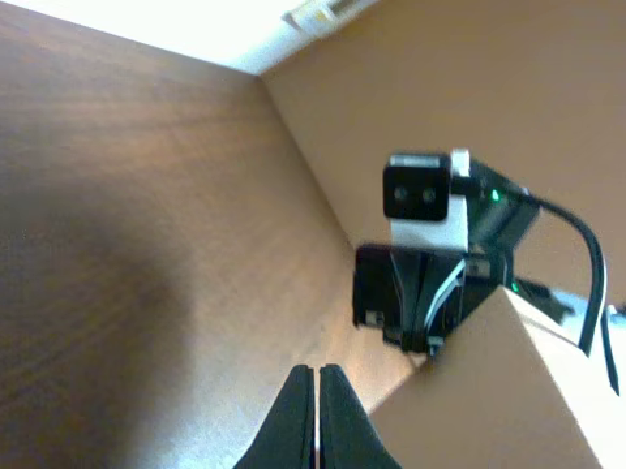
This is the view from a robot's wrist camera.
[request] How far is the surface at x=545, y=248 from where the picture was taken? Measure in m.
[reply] 0.808 m.
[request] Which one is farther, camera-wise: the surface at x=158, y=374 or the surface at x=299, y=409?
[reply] The surface at x=158, y=374.
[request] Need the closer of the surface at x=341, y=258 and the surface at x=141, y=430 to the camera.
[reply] The surface at x=141, y=430.
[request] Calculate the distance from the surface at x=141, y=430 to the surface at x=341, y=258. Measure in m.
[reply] 0.555 m.
